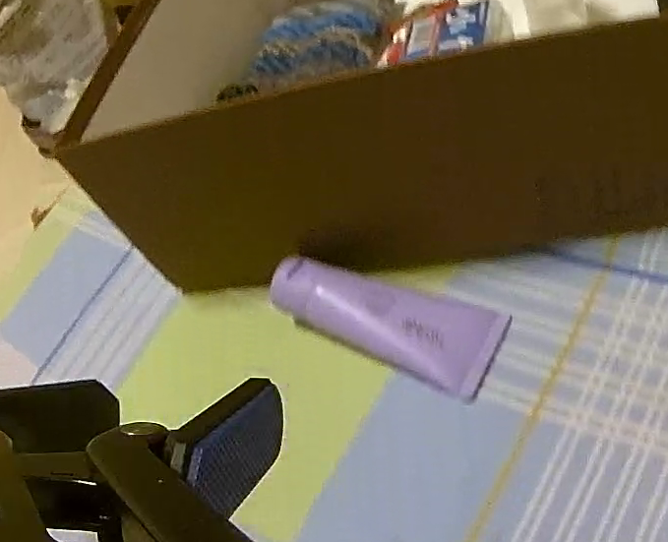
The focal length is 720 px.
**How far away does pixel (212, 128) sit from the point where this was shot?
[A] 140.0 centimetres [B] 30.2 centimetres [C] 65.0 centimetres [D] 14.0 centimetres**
[B]

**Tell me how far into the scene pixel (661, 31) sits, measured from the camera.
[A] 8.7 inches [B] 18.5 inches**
[A]

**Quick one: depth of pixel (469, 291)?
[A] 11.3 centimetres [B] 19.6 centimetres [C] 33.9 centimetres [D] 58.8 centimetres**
[C]

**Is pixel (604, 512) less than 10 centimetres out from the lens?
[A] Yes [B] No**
[B]

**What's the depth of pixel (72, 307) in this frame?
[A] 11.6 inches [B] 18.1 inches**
[B]

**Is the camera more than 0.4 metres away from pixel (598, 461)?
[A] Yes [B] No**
[B]

